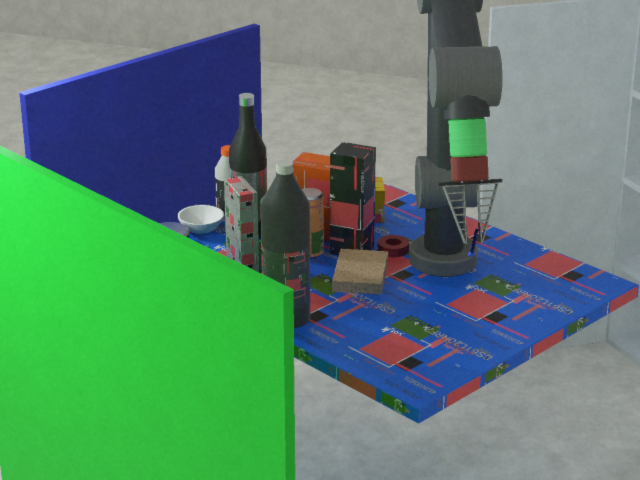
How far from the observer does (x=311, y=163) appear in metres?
2.971

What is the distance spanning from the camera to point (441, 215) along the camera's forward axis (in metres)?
2.841

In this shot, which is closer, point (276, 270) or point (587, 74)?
point (276, 270)

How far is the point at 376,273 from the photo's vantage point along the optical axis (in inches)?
111.52

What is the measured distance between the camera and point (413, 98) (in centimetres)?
572.9

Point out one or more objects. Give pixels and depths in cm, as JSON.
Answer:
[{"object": "bowl", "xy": [201, 218], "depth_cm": 308.6}]

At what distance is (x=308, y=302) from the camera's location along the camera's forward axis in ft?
8.839

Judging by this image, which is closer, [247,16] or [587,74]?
[587,74]

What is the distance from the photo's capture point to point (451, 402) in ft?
8.234

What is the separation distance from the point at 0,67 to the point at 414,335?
3800mm

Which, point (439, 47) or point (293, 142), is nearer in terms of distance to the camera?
point (439, 47)

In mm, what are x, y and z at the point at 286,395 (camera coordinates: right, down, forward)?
(-49, 229, 2172)

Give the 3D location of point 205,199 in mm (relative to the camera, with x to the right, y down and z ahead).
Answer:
(-271, -96, 3486)

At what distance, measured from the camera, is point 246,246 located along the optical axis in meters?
2.837

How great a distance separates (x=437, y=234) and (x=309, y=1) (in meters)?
3.233

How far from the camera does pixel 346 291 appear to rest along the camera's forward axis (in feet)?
9.228

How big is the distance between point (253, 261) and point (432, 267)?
0.348m

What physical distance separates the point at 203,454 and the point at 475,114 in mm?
727
